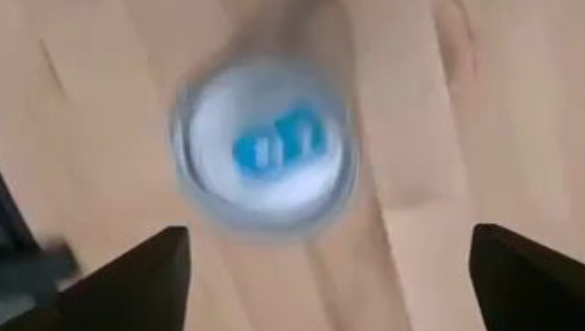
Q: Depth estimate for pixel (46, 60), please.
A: approx. 28.2 cm
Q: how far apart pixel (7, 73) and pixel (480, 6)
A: approx. 23.4 cm
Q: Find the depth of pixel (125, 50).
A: approx. 27.6 cm
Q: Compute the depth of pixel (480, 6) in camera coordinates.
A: approx. 25.6 cm
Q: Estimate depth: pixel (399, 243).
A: approx. 30.7 cm
